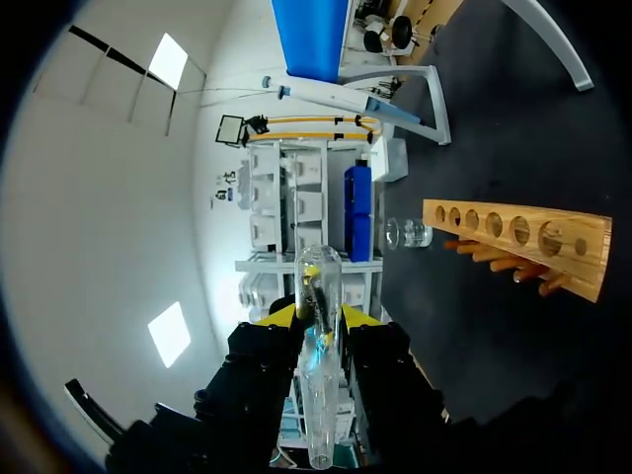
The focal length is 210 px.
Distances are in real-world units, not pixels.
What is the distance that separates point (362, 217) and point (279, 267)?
0.870 metres

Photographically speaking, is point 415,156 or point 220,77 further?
point 220,77

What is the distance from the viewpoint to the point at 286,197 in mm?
2184

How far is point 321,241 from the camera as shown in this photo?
184.9 centimetres

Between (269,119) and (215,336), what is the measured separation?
305.8cm

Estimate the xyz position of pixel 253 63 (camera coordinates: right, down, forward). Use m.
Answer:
(-0.928, -2.314, 2.088)

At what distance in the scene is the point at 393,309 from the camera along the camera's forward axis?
1.976 ft

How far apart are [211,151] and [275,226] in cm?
143.2

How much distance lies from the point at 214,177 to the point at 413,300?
254.9 centimetres

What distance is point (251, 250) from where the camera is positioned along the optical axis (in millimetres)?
2422

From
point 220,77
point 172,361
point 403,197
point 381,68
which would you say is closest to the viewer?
point 381,68

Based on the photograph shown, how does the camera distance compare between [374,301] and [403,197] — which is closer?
[403,197]

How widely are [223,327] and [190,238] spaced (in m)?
1.380

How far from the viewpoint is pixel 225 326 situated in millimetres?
2596

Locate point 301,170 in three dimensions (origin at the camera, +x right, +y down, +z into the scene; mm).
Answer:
(-158, -510, 1712)

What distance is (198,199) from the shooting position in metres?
2.343

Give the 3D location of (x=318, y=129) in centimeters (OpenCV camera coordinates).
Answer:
(-2.1, -115.3, 219.4)

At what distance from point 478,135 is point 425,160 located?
0.180 meters

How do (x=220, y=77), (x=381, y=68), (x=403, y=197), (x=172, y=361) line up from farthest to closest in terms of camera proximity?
(x=220, y=77) > (x=172, y=361) > (x=403, y=197) > (x=381, y=68)

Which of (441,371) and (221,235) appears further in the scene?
(221,235)

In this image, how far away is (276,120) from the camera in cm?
181.4

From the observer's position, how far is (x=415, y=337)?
0.426m

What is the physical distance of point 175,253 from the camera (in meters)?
1.997
